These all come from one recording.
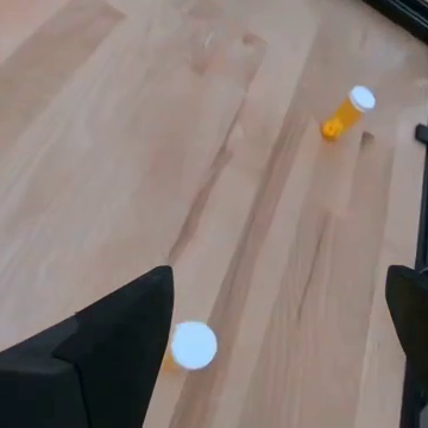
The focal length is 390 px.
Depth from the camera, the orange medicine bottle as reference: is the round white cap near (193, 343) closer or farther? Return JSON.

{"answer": "closer"}

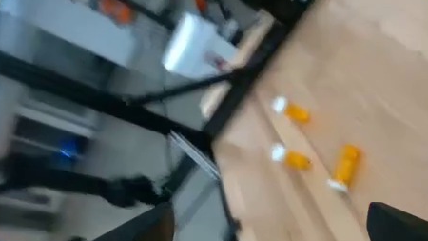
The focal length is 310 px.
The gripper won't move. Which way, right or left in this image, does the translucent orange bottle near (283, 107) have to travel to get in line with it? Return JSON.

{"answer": "left"}

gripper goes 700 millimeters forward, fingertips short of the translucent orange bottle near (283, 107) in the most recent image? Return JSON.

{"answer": false}

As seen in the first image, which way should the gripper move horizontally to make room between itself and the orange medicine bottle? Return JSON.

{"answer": "left"}

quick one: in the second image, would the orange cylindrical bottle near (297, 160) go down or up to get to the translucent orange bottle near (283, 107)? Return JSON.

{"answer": "up"}

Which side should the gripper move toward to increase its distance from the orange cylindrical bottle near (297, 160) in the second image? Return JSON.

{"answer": "left"}

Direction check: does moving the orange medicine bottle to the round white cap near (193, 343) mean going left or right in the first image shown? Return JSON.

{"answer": "left"}

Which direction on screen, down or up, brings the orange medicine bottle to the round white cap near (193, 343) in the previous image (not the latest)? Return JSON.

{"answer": "down"}

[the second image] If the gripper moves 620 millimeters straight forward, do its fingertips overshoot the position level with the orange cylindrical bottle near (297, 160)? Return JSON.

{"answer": true}

